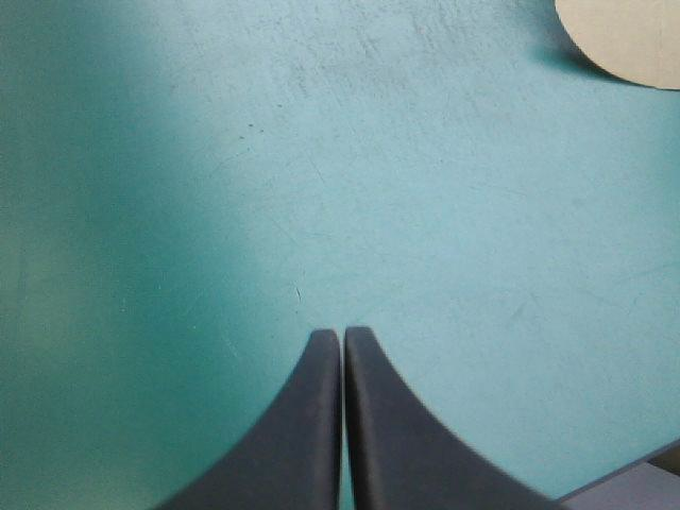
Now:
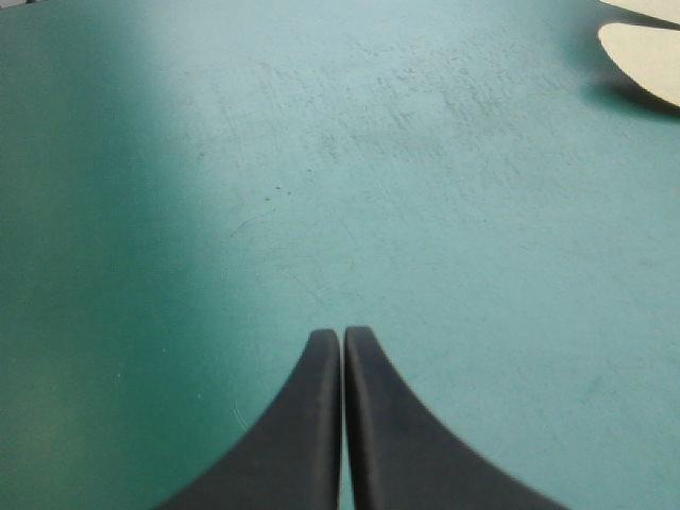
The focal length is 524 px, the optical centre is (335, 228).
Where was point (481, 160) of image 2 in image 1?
[444, 95]
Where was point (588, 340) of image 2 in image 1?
[517, 274]
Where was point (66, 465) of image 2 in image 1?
[90, 386]
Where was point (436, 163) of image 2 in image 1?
[401, 98]
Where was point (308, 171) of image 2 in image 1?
[279, 106]
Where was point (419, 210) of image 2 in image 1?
[383, 150]
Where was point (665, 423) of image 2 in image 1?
[569, 343]
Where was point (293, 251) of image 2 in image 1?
[268, 192]
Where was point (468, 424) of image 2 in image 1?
[414, 346]
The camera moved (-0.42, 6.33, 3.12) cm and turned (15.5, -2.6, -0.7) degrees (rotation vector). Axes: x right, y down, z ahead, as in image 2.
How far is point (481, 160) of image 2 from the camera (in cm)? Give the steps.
Match in image 1: (444, 95)
Lens distortion: small
Corrected for the turn = (444, 95) rotated by (-15.5, 2.6, 0.7) degrees = (466, 240)
Shift in y = 240 − 160 = 80 px
Pixels from centre = 240 − 228 = 12 px
Depth = (focal length × move down − pixels from centre × move ahead) ÷ shift = (524 × 6.33 − 12 × 3.12) ÷ 80 = (3316.92 − 37.44) ÷ 80 = 3279.48 ÷ 80 = 41.0 cm
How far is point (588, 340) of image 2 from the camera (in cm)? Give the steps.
Match in image 1: (517, 274)
Lens distortion: small
Corrected for the turn = (517, 274) rotated by (-15.5, 2.6, 0.7) degrees = (556, 429)
Shift in y = 429 − 340 = 89 px
Pixels from centre = 429 − 228 = 201 px
Depth = (focal length × move down − pixels from centre × move ahead) ÷ shift = (524 × 6.33 − 201 × 3.12) ÷ 89 = (3316.92 − 627.12) ÷ 89 = 2689.8 ÷ 89 = 30.2 cm
